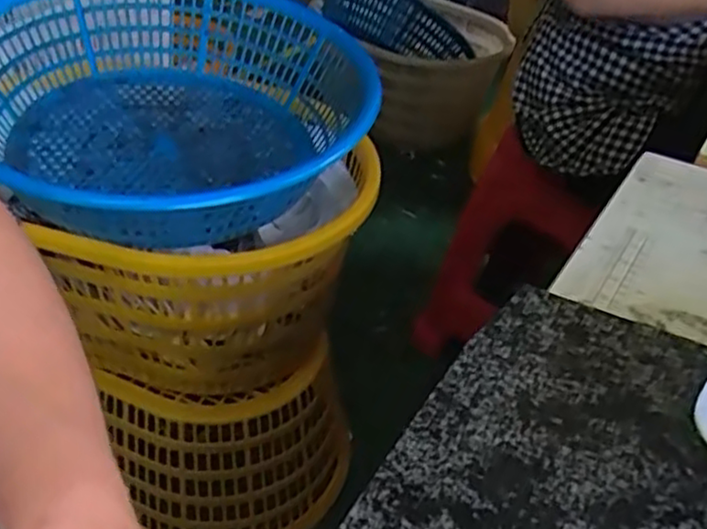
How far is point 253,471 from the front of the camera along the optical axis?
3.385 ft

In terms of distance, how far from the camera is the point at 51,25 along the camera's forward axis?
1005 mm

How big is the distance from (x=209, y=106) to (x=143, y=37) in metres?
0.167

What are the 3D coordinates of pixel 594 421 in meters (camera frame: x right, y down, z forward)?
(0.132, 0.087, 0.401)

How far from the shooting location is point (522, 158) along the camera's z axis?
115.0 centimetres

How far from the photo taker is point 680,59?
1.004m

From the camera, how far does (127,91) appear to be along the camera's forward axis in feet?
3.408

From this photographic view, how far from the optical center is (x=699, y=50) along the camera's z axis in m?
0.981

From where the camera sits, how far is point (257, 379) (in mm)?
1009

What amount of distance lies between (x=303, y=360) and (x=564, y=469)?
0.689m

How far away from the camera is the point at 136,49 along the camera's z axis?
109.3 centimetres

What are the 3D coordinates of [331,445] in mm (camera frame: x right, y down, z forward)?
(-36, 303, 1193)

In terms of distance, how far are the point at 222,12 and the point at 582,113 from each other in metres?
0.553

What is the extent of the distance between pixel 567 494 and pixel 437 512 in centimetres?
6.7

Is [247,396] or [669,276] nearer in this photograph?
[669,276]

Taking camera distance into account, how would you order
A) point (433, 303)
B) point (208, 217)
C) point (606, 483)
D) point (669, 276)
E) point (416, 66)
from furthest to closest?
point (416, 66)
point (433, 303)
point (208, 217)
point (669, 276)
point (606, 483)

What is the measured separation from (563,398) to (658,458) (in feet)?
0.186

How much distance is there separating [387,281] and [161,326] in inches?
26.22

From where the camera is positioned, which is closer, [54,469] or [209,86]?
[54,469]

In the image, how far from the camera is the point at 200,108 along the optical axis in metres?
1.032

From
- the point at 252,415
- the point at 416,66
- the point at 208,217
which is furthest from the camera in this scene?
the point at 416,66

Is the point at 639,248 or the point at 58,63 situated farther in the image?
the point at 58,63

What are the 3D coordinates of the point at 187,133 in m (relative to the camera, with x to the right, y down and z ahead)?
(-0.233, -0.184, 0.998)
